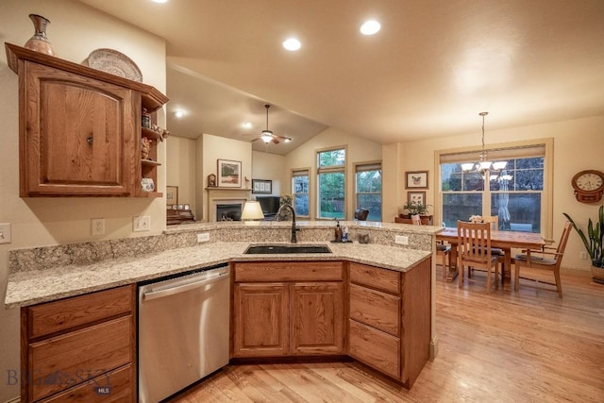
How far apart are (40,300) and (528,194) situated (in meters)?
6.38

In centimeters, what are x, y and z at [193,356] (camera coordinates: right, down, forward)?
(-73, 104, 167)

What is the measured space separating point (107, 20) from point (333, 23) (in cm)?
166

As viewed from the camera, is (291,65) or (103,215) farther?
(291,65)

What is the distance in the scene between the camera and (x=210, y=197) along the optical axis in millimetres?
6121

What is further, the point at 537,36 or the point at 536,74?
the point at 536,74

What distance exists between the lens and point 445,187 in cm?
546

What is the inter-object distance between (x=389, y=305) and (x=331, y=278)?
445 mm

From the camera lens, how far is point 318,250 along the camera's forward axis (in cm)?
220

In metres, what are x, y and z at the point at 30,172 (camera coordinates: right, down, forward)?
(-1.46, -0.16, 1.34)

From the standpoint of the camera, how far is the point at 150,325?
1464 mm

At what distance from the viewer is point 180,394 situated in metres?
1.66

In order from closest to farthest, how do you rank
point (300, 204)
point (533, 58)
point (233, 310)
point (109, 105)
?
1. point (109, 105)
2. point (233, 310)
3. point (533, 58)
4. point (300, 204)

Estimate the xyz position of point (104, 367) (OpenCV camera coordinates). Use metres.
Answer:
(-1.04, 0.87, 1.31)

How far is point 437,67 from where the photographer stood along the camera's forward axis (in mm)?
2480

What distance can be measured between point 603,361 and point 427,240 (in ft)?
5.50

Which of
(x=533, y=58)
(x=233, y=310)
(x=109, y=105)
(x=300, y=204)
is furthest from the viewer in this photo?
(x=300, y=204)

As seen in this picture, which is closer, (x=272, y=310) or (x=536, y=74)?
(x=272, y=310)

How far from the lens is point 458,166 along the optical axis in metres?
5.29

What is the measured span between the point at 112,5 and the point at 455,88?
3.35 metres

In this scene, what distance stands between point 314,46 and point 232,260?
1.93 m

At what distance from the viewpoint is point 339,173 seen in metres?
7.33

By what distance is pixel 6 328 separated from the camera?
4.75 ft
